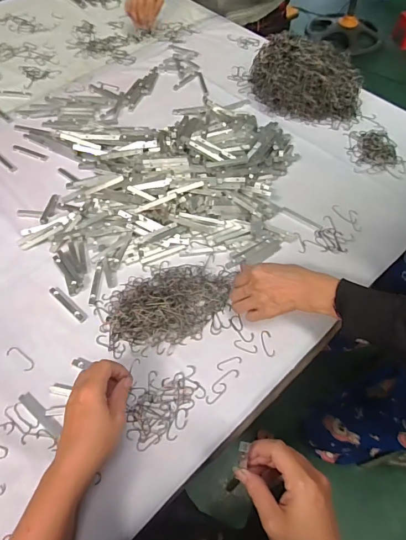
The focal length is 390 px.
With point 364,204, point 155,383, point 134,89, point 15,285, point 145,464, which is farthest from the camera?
point 134,89

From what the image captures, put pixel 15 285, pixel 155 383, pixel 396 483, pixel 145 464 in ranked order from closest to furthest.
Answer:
pixel 145 464, pixel 155 383, pixel 15 285, pixel 396 483

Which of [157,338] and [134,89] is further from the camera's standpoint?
[134,89]

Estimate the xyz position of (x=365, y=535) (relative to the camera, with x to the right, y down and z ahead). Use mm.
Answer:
(514, 838, 1232)

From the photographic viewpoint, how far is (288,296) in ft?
1.68

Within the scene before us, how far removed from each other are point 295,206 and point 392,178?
195mm

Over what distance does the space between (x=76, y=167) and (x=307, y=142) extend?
45.2 centimetres

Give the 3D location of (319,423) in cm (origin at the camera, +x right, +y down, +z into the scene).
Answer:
(23.9, 31.4, 79.7)

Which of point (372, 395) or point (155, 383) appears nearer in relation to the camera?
point (155, 383)

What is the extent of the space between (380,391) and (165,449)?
0.43 meters

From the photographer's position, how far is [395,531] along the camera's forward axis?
121.1 cm

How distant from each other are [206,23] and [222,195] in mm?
669

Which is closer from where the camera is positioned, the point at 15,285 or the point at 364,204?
the point at 15,285

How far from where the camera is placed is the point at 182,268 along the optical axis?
0.61m

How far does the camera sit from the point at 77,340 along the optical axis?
0.56 meters

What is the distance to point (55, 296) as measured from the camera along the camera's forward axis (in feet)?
1.94

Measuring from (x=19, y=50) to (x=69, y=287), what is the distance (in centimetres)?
73.4

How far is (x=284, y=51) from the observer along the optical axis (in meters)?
0.76

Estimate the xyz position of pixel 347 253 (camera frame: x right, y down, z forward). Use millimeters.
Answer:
(233, -27, 631)

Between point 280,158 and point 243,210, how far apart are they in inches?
5.53

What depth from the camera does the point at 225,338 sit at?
559 millimetres

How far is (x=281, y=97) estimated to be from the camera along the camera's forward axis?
0.79 meters

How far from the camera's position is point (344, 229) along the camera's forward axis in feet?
2.17
